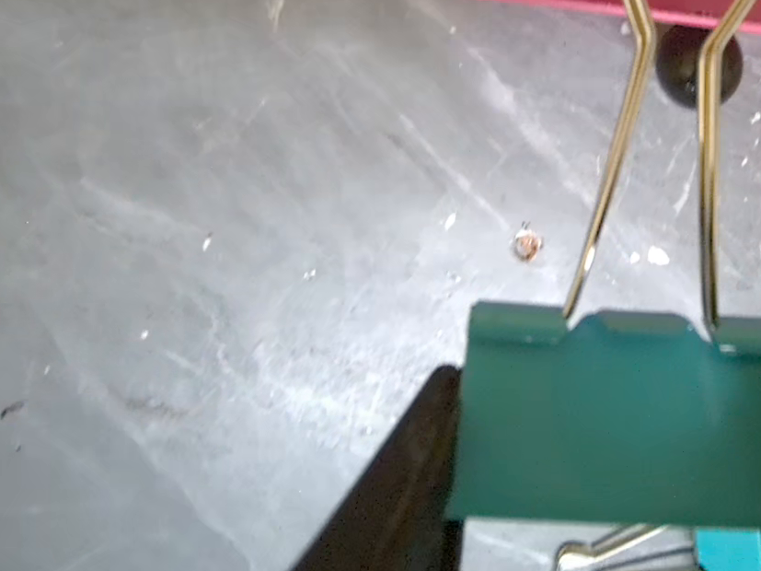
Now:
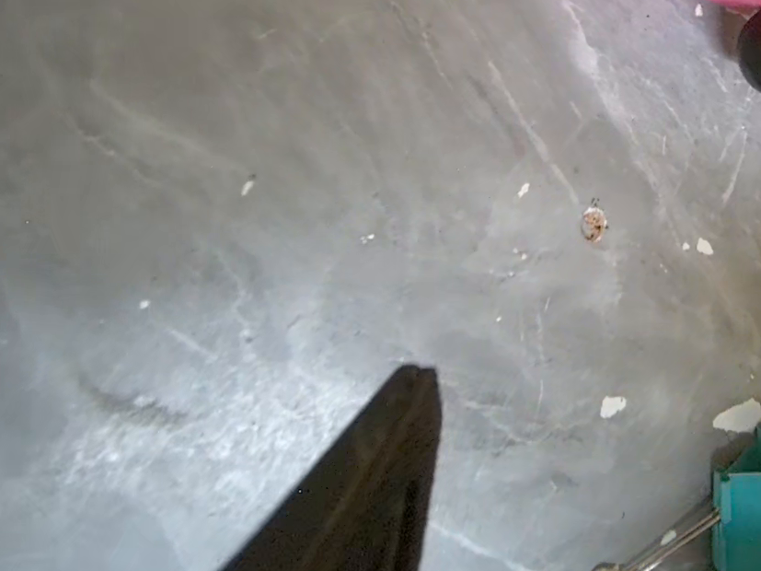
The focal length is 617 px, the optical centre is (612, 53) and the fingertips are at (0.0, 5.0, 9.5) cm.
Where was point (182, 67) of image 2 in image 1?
[144, 159]
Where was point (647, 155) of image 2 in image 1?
[579, 176]
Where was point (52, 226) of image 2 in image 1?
[74, 284]
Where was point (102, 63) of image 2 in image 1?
[87, 165]
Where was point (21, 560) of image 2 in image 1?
[91, 507]
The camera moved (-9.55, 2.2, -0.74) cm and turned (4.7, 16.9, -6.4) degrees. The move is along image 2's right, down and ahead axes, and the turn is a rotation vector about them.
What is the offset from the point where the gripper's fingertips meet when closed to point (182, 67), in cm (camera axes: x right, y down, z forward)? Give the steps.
Same point in image 1: (144, 159)
Lens distortion: small
Corrected for the turn = (144, 159) rotated by (-4.7, -16.9, 6.4) degrees = (-272, 175)
Disparity in x = -272 - 182 = -454 px
Pixels from centre = -272 - 612 = -884 px
Depth = (focal length * move right - pixels from centre * move ahead) / disparity = (617 * (-9.55) - (-884) * (-0.74)) / (-454) = (-5892.35 - 654.16) / (-454) = -6546.51 / (-454) = 14.4 cm
Right of the camera = (x - centre x) * depth / focal length = (182 - 612) * 14.4 / 617 = -10.0 cm
Down from the camera = (y - centre y) * depth / focal length = (67 - 53) * 14.4 / 617 = 0.3 cm
Offset = (right, down, depth) - fingertips = (-10.0, 0.3, 14.4) - (0.0, 5.0, 9.5) = (-10.0, -4.7, 4.9) cm
Would the fingertips close on that exact spot? no
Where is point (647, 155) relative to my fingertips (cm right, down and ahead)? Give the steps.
Same point in image 1: (579, 176)
Lens distortion: small
Corrected for the turn = (579, 176) rotated by (-4.7, -16.9, 6.4) degrees = (367, 224)
Disparity in x = 367 - 647 = -280 px
Pixels from centre = 367 - 612 = -245 px
Depth = (focal length * move right - pixels from centre * move ahead) / disparity = (617 * (-9.55) - (-245) * (-0.74)) / (-280) = (-5892.35 - 181.3) / (-280) = -6073.65 / (-280) = 21.7 cm
Right of the camera: about 1.2 cm
Down from the camera: about 3.4 cm
Offset = (right, down, depth) - fingertips = (1.2, 3.4, 21.7) - (0.0, 5.0, 9.5) = (1.2, -1.6, 12.2) cm
Would the fingertips close on that exact spot? no
